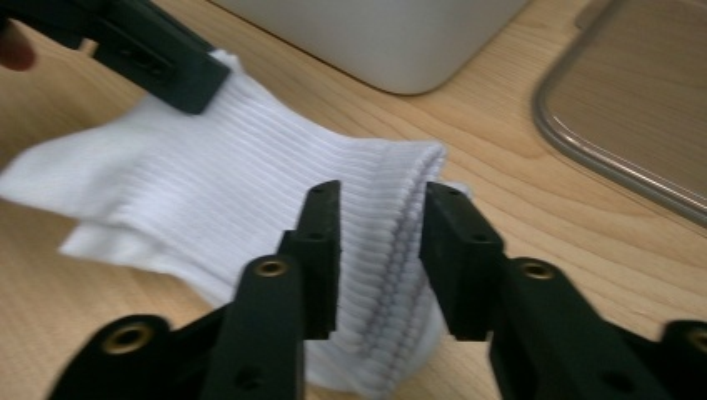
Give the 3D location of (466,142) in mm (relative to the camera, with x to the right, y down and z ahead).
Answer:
(56, -28, 179)

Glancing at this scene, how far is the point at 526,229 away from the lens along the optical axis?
153 mm

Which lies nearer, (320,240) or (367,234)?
(320,240)

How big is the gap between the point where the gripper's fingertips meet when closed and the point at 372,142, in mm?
55

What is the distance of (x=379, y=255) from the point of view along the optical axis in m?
0.115

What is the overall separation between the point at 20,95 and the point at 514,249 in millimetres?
270

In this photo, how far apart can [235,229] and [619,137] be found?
185 millimetres

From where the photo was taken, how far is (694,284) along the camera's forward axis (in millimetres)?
139

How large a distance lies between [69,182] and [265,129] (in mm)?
77

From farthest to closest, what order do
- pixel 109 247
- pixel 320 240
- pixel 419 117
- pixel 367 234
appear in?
1. pixel 419 117
2. pixel 109 247
3. pixel 367 234
4. pixel 320 240

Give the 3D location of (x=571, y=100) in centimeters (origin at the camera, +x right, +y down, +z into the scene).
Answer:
(11.6, -5.2, 19.1)

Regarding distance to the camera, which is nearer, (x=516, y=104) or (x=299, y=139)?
(x=299, y=139)

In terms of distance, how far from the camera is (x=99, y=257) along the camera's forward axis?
0.146 metres

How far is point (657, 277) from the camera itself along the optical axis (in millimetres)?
141

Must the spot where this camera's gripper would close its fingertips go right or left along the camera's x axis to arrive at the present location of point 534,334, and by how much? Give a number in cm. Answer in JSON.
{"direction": "right", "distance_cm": 2.0}

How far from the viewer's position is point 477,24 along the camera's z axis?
19.1cm

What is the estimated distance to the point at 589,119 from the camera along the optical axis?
0.183 metres

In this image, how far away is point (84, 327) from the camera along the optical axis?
0.440 ft

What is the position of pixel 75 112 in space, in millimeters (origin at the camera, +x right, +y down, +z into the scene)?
(-150, -47, 195)

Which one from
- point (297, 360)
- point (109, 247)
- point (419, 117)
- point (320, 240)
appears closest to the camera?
point (297, 360)

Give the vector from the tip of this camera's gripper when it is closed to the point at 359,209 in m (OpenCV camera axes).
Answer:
(-0.006, -0.003, 0.022)

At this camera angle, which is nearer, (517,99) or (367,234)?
(367,234)

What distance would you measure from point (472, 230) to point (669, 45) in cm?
23.3

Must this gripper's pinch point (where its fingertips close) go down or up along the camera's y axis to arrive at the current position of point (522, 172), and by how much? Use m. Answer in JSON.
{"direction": "up", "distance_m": 0.019}

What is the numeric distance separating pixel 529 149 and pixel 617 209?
0.045 m

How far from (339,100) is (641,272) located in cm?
15.6

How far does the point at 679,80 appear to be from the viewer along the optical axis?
197 mm
